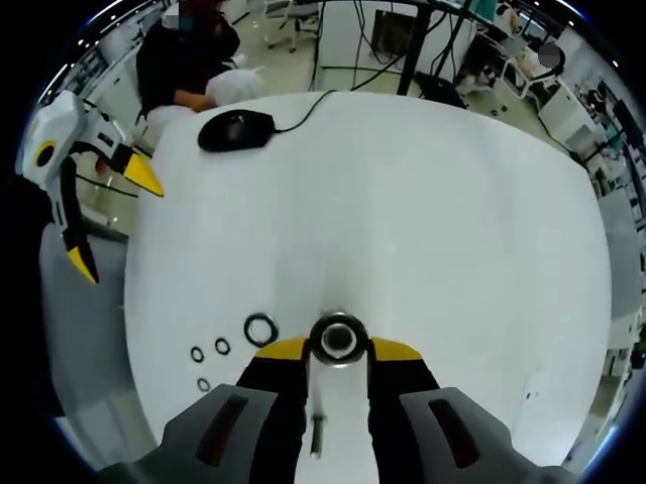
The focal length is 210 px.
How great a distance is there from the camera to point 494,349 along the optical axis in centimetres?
17.7

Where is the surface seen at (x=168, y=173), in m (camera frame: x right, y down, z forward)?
(-0.231, -0.103, 0.227)

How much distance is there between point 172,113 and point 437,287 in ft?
2.97

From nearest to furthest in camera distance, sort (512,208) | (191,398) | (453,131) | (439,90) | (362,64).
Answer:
(191,398) < (512,208) < (453,131) < (439,90) < (362,64)

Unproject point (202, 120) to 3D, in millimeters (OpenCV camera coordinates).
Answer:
(-201, -198, 249)

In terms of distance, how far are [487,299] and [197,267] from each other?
323mm

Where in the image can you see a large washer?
[338,338]

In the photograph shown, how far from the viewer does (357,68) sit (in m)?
1.26

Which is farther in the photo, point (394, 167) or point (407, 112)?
point (407, 112)

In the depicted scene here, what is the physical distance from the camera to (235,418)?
0.04 meters

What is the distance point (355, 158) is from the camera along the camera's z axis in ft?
0.75

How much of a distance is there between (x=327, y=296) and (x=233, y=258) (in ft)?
0.33

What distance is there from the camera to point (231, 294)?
0.19m

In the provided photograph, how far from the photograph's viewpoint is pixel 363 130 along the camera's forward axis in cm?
23.9

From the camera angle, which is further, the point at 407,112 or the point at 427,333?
the point at 407,112

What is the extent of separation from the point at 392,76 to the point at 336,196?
1745 mm

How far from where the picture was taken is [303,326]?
18.7 cm

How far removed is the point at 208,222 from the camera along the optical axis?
210 mm
